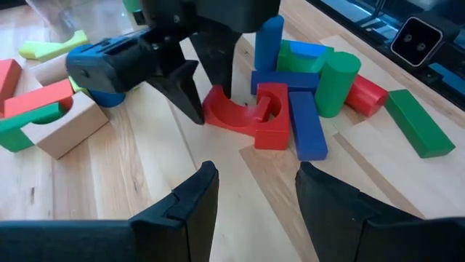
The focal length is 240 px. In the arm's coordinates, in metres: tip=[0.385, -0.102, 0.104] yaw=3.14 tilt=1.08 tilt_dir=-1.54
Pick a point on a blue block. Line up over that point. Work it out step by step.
Blue block: pixel (309, 135)
Going straight down, the gripper lands at: (257, 238)
Gap right in the picture ≈ 0.052 m
Gap up in the picture ≈ 0.081 m
Picture right, in the arm's axes = (cos(yaw), sin(yaw)) = (cos(3.14), sin(3.14)) = (-1.000, 0.002)
Picture up, in the arm's axes = (-sin(yaw), cos(yaw)) = (-0.002, -1.000)
Move = gap right × picture right + gap up × picture up = 0.052 × (-1.000, 0.002) + 0.081 × (-0.002, -1.000) = (-0.052, -0.081) m
Goal = tip + move = (0.385, -0.102) + (-0.052, -0.081) = (0.333, -0.183) m
Length of the move = √((-0.052)² + (-0.081)²) = 0.096 m
Lined up before moving (within 0.02 m)? 0.096 ≥ 0.02, so no
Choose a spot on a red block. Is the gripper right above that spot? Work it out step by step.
Red block: pixel (367, 97)
Going straight down, the gripper lands at: (257, 238)
Gap right in the picture ≈ 0.115 m
Gap up in the picture ≈ 0.119 m
Picture right, in the arm's axes = (cos(yaw), sin(yaw)) = (cos(3.14), sin(3.14)) = (-1.000, 0.002)
Picture up, in the arm's axes = (-sin(yaw), cos(yaw)) = (-0.002, -1.000)
Move = gap right × picture right + gap up × picture up = 0.115 × (-1.000, 0.002) + 0.119 × (-0.002, -1.000) = (-0.115, -0.119) m
Goal = tip + move = (0.385, -0.102) + (-0.115, -0.119) = (0.270, -0.221) m
Length of the move = √((-0.115)² + (-0.119)²) = 0.165 m
Lined up (within 0.02 m)? 0.165 ≥ 0.02, so no
